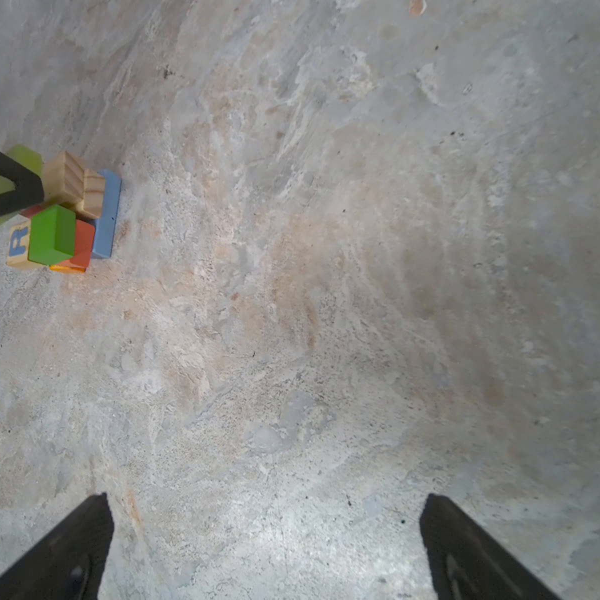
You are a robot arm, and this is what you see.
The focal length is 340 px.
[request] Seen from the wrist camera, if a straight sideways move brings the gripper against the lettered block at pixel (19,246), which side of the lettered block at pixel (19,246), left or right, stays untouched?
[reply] left
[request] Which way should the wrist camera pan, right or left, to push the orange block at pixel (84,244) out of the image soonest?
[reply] right
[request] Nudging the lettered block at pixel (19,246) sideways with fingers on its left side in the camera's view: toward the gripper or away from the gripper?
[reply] toward the gripper
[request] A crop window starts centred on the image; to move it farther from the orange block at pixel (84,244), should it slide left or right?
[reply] right
